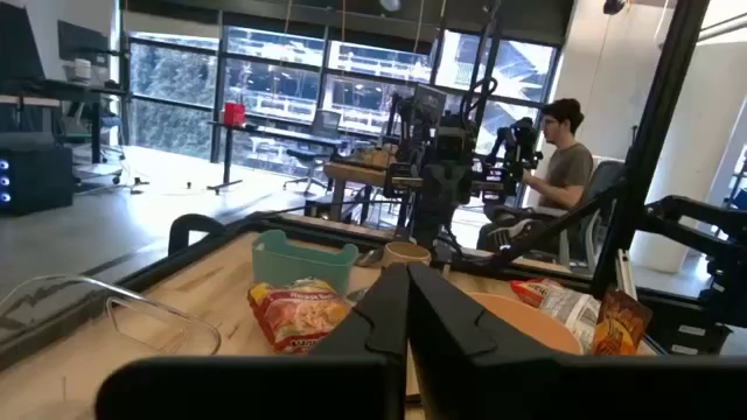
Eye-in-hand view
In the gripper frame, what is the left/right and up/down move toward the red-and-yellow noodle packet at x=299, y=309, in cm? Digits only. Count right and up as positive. -9.6, -18.8
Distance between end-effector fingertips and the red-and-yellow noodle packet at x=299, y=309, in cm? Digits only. 33.7
